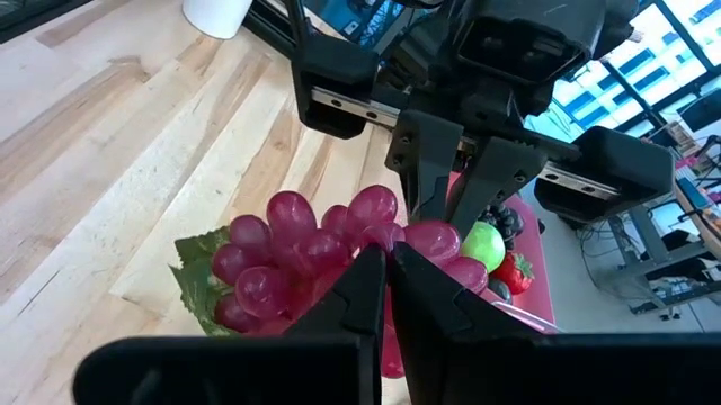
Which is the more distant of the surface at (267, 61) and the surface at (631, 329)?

the surface at (631, 329)

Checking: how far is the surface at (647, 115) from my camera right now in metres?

about 4.155 meters

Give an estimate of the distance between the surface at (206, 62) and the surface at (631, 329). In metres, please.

about 3.737 meters

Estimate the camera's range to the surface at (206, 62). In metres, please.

about 0.457 meters

